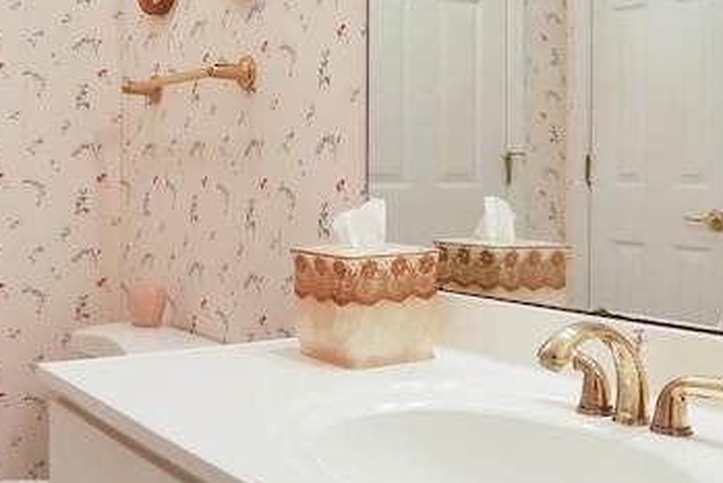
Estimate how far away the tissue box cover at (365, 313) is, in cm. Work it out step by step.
Edges: (294, 306), (436, 306)
Actual size ≈ 19.6 cm
Size in the image = 436 − 294 = 142 px
Focal length ≈ 990 px
Distance = focal length × actual size / size in the image = 990 × 19.6 / 142 = 136.6 cm
